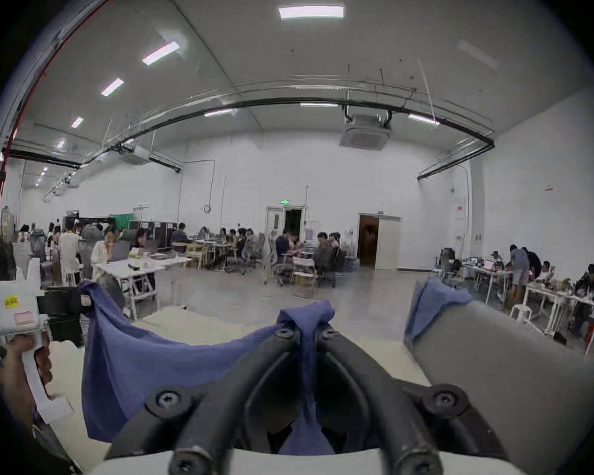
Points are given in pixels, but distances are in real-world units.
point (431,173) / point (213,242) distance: 7.60 metres
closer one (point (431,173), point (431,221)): point (431,173)
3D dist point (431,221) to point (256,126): 7.83 metres
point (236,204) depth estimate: 7.50 metres
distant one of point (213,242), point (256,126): point (256,126)
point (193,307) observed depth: 2.59 metres
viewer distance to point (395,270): 6.70 metres
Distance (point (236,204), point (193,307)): 5.54 metres
